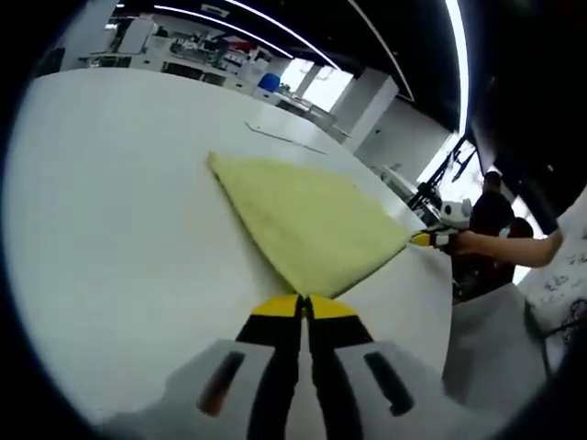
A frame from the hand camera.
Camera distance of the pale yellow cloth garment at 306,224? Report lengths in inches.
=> Its depth is about 9.2 in.
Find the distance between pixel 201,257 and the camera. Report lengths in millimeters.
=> About 130 mm.
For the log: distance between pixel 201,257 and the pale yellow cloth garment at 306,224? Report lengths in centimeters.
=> 13.4 cm or so.
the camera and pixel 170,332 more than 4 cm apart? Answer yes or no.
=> Yes.
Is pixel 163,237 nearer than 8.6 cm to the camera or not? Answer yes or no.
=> No.
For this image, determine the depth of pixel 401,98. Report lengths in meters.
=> I'd say 4.340 m.
